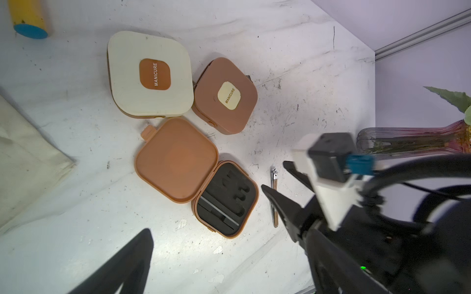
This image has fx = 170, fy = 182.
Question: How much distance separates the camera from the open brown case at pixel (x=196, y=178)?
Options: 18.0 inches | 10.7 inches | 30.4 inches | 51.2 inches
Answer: 10.7 inches

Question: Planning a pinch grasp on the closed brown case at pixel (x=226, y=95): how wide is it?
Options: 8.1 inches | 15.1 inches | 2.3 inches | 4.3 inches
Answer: 4.3 inches

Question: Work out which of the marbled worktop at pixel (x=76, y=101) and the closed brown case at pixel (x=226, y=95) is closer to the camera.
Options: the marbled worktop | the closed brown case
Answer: the marbled worktop

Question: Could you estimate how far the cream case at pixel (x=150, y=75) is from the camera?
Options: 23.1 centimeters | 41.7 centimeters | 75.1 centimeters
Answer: 23.1 centimeters

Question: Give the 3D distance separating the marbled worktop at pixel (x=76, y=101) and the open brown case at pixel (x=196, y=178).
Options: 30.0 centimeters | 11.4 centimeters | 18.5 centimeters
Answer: 18.5 centimeters

